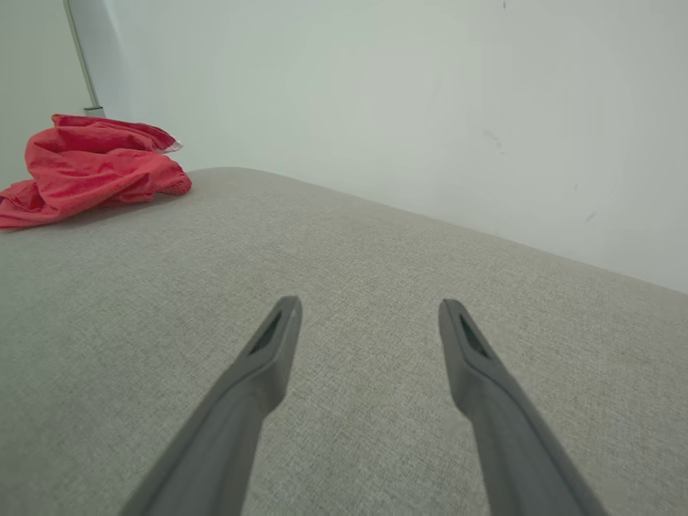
depth reading for the garment located at (89, 168) ... 40.3 cm.
the surface at (530, 132) camera depth ... 47.6 cm.
shallower of the surface at (262, 117) and the surface at (183, 309) ... The surface at (183, 309).
distance camera to the surface at (646, 69) ... 37.1 cm.
true distance the surface at (183, 309) to the garment located at (89, 168) ... 25.9 cm.
